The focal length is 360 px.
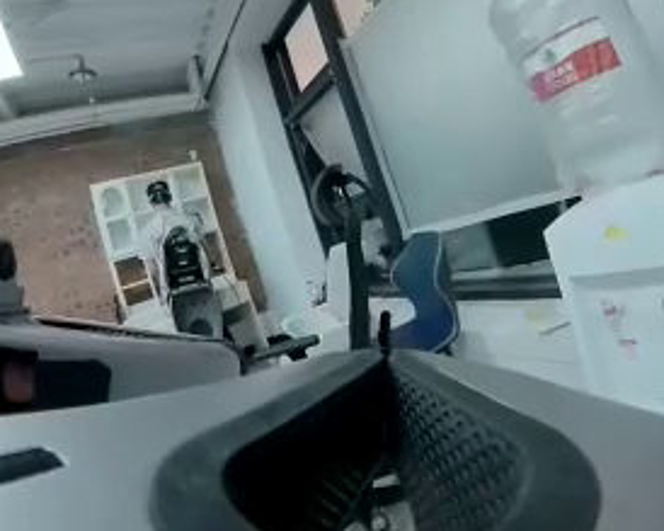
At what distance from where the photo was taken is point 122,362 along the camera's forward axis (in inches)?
4.77

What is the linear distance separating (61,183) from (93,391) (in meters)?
3.655

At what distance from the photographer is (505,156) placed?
1.358 m

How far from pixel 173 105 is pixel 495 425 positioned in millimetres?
3755

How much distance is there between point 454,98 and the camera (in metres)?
1.454

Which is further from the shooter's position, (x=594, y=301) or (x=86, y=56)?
(x=86, y=56)

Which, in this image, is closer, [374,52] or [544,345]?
[544,345]

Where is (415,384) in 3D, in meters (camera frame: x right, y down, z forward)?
(0.021, 0.031, 0.095)

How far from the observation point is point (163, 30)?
2.470 metres

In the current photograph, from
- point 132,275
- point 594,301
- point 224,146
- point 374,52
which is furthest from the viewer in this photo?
point 224,146

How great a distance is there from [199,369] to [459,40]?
1.624 meters

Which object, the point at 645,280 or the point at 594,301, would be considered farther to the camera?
the point at 594,301

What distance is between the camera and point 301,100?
2.511 m

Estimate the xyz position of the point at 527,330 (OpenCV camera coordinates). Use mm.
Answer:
(674, 257, 1199)

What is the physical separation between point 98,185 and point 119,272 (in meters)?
0.755

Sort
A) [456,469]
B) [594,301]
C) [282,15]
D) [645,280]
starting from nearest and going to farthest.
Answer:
[456,469]
[645,280]
[594,301]
[282,15]

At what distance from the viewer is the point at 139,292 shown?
3.048 metres

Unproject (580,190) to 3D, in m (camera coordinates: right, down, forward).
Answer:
(0.474, -0.127, 0.591)

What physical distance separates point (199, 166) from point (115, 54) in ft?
4.071

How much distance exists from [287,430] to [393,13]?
1.979m

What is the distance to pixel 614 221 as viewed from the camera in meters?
0.493

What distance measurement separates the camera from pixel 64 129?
9.141 feet

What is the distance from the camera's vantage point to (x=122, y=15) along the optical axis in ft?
6.949
